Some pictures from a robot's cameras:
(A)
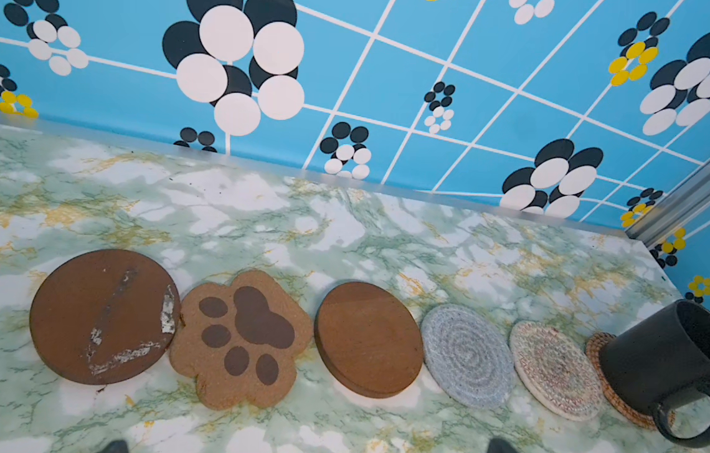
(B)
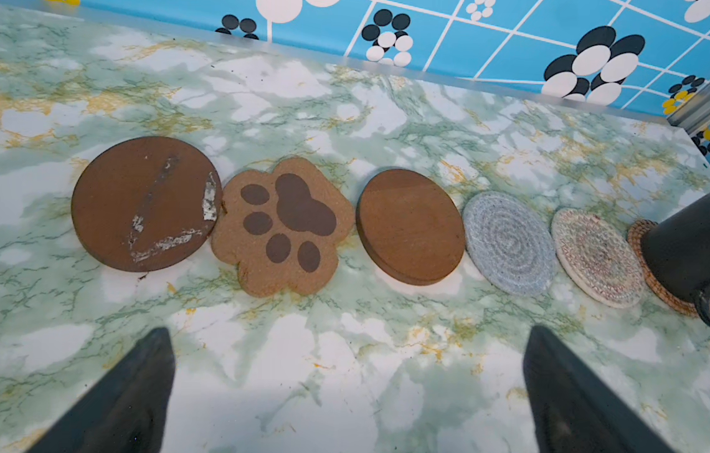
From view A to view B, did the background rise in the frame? yes
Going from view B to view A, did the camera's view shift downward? no
